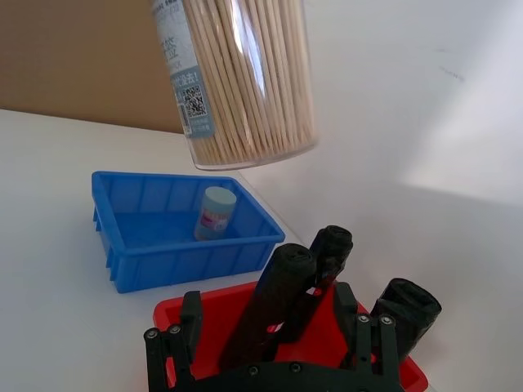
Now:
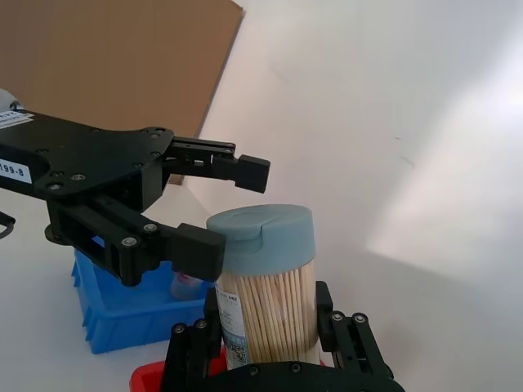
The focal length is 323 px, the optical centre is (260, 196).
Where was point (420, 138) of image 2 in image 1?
[470, 46]
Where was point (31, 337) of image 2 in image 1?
[57, 276]
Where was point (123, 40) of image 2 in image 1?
out of view
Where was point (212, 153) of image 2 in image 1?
moved
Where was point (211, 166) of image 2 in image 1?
moved
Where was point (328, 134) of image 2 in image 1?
[358, 59]
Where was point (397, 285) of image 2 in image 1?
[439, 218]
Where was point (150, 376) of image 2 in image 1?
[175, 310]
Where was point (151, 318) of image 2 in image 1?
[174, 256]
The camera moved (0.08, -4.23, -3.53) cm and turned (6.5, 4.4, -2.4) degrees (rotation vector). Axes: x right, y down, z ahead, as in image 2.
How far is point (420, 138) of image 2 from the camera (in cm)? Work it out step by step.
Same point in image 1: (470, 46)
Lens distortion: small
With the camera's turn undone = (470, 46) rotated by (-6.5, -4.4, 2.4) degrees = (433, 101)
Shift in y = 101 - 138 = -37 px
Pixels from centre = 101 - 196 = -95 px
Depth = (focal length · move down - pixels from centre · move ahead) / shift = (323 · (-4.23) - (-95) · (-3.53)) / (-37) = (-1366.29 - 335.35) / (-37) = -1701.64 / (-37) = 46.0 cm
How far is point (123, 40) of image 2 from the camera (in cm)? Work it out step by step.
Same point in image 1: out of view, so can't triangulate
Depth by eye ≈ 72.1 cm
